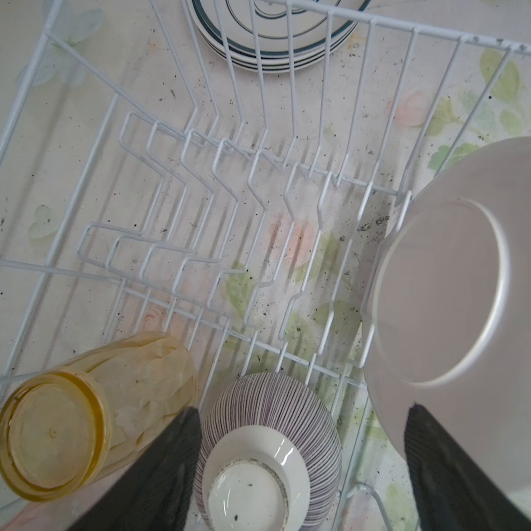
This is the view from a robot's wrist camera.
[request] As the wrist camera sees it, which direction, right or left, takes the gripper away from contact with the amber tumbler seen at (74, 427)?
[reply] right
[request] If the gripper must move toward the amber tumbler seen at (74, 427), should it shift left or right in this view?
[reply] left
